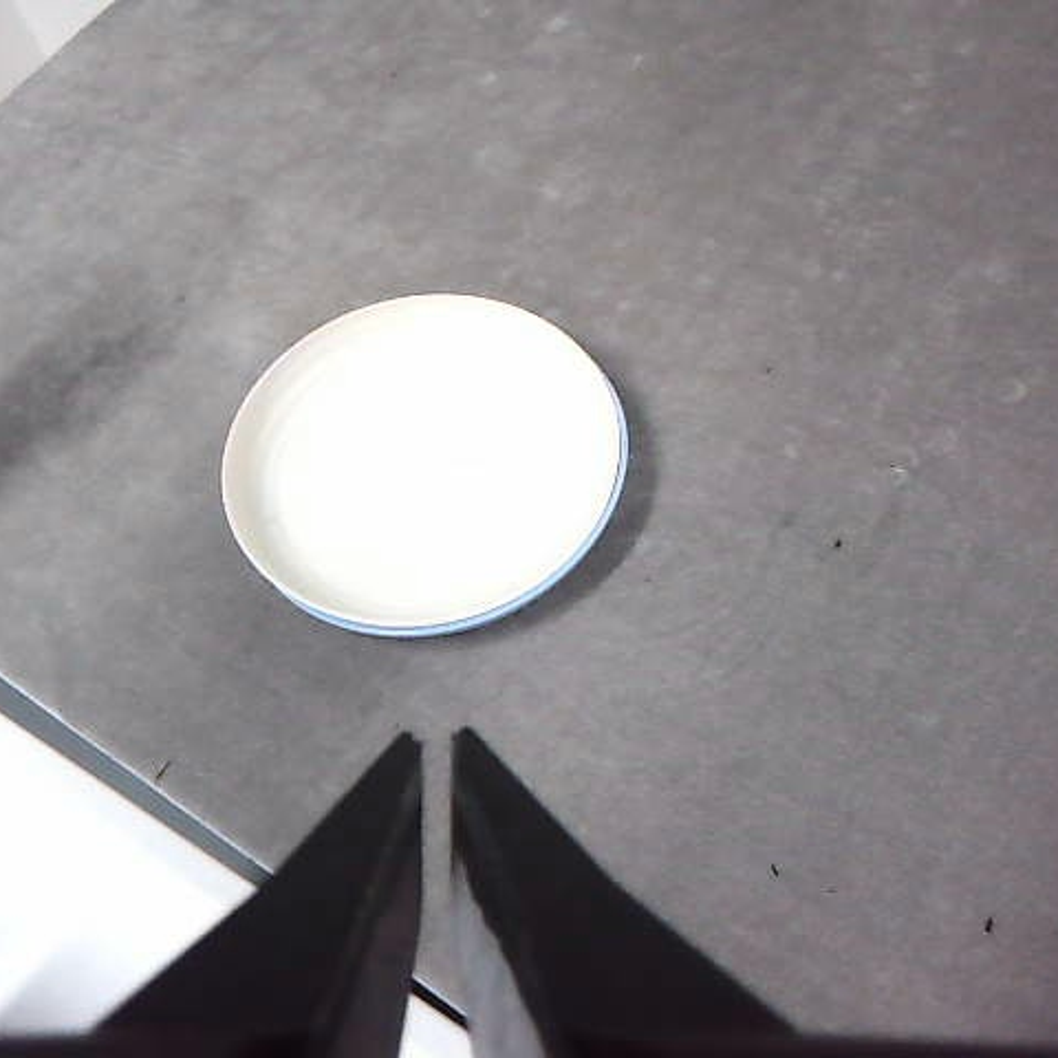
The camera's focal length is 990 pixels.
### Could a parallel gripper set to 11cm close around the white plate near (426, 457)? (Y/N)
N

